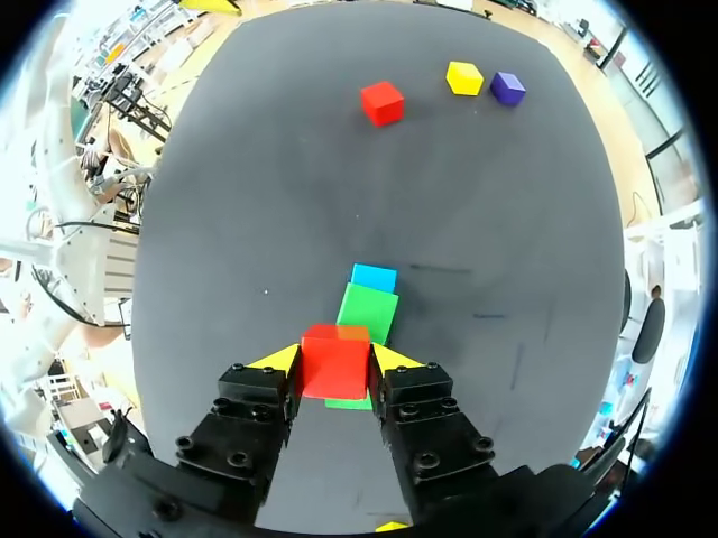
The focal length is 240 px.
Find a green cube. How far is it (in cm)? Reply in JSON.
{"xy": [367, 307], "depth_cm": 12.9}
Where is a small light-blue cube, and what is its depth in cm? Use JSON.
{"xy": [373, 277], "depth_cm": 15.8}
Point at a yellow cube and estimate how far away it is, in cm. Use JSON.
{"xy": [465, 79], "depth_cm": 16.9}
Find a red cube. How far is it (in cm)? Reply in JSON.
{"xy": [383, 101], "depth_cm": 17.3}
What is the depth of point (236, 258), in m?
0.207
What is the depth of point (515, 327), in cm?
16.5
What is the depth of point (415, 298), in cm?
18.2
